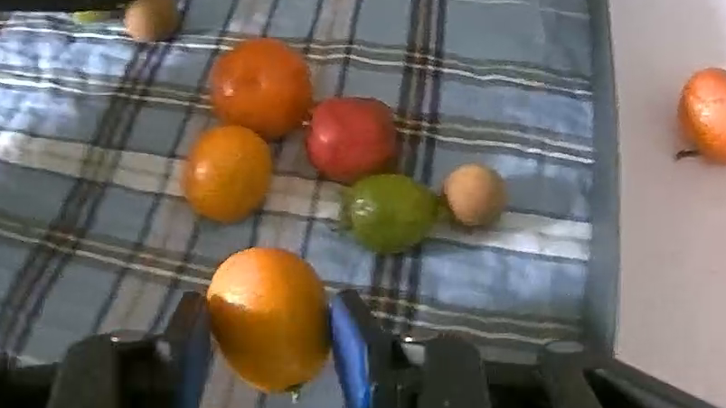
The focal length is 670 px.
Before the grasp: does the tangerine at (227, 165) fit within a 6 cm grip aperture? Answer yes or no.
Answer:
Yes.
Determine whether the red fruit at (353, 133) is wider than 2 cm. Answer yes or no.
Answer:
Yes.
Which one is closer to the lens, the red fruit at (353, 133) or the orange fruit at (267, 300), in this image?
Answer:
orange fruit
